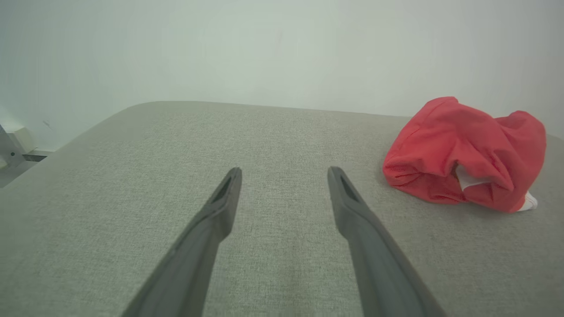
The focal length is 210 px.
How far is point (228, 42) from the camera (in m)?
0.55
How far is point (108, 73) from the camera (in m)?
0.59
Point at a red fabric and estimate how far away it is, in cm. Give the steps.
Location: (451, 135)
Opposite edges: (455, 204), (474, 109)
Span in the image = sqrt((474 - 455)^2 + (204 - 109)^2) = 97 px
Actual span: about 10.2 cm
Depth = focal length * actual span / span in the image = 210 * 10.2 / 97 = 22.1 cm
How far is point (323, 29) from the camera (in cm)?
52.7
